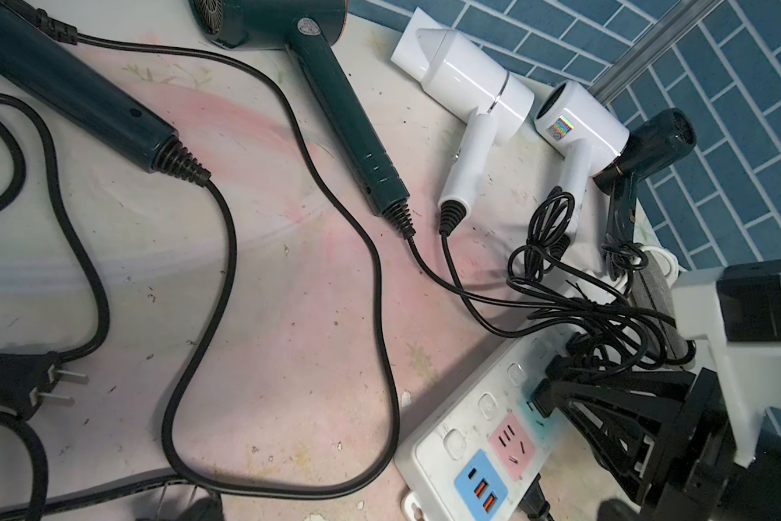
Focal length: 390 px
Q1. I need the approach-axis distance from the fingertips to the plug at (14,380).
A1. Approximately 7.4 centimeters.

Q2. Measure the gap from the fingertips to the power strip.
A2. Approximately 18.1 centimeters.

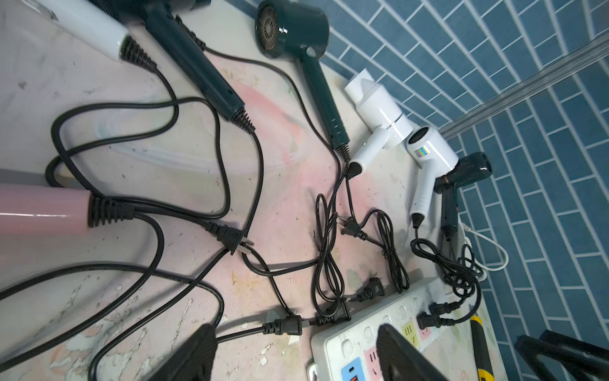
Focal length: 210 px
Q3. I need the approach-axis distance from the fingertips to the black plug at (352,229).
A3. Approximately 21.5 centimeters.

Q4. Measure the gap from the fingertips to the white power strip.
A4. Approximately 19.1 centimeters.

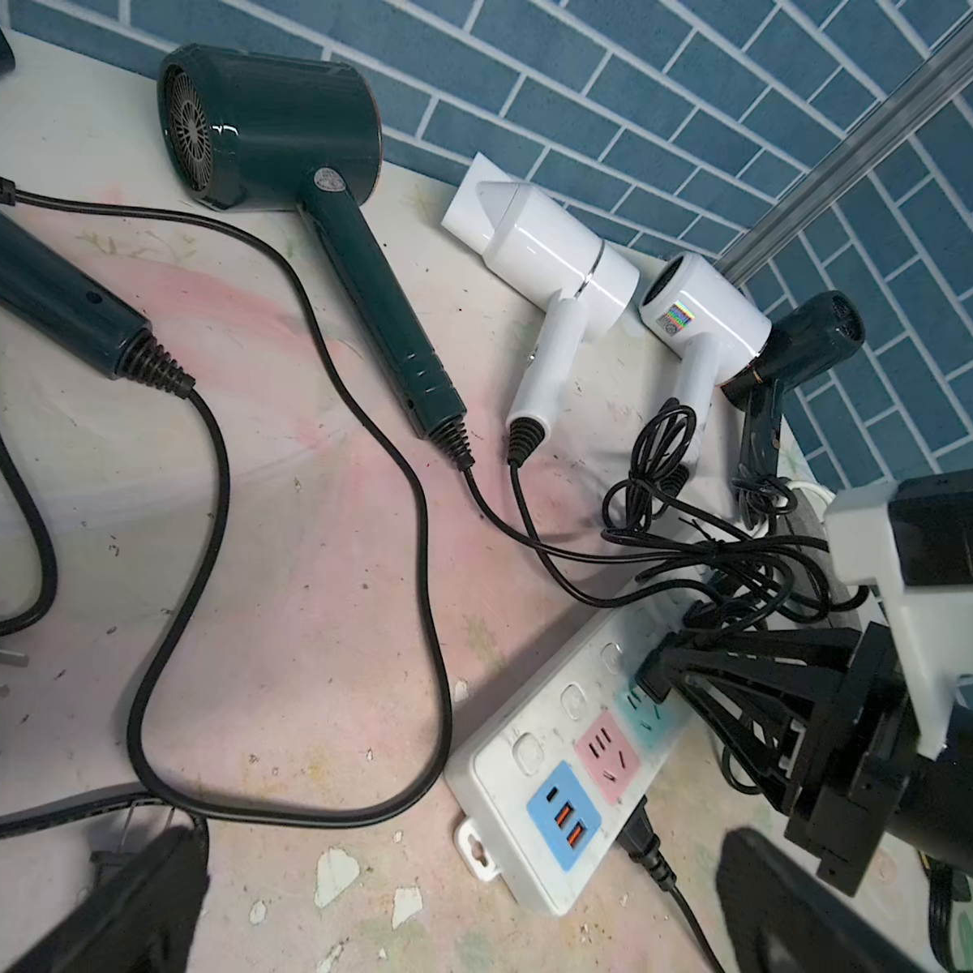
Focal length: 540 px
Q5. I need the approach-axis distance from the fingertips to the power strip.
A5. Approximately 12.1 centimeters.

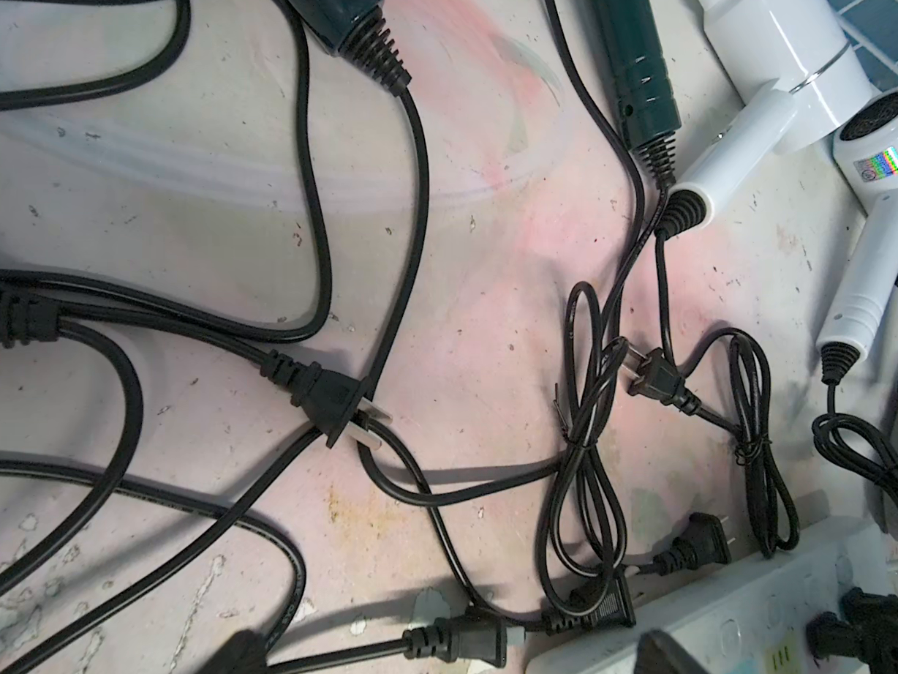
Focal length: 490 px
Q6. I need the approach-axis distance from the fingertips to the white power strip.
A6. Approximately 11.2 centimeters.

